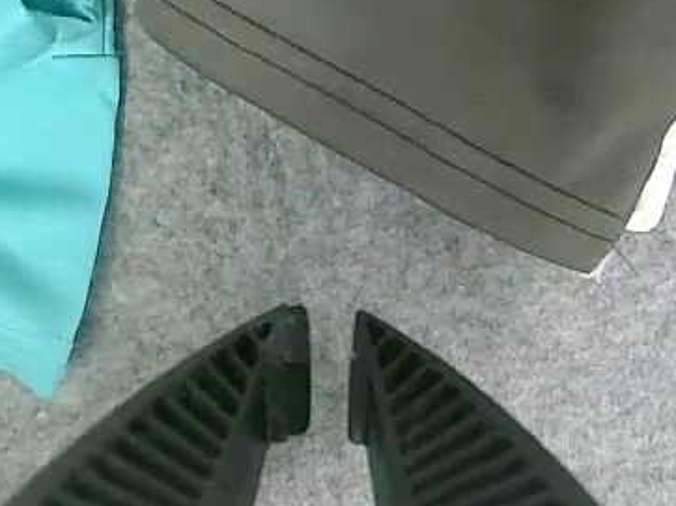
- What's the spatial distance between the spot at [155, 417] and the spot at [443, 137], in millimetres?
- 130 millimetres
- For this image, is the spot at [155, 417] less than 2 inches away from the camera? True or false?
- False
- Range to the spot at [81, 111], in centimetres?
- 24.5 centimetres
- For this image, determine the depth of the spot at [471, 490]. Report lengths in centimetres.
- 9.5 centimetres
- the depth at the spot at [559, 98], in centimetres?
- 21.6 centimetres
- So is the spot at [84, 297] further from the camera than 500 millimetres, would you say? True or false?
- False
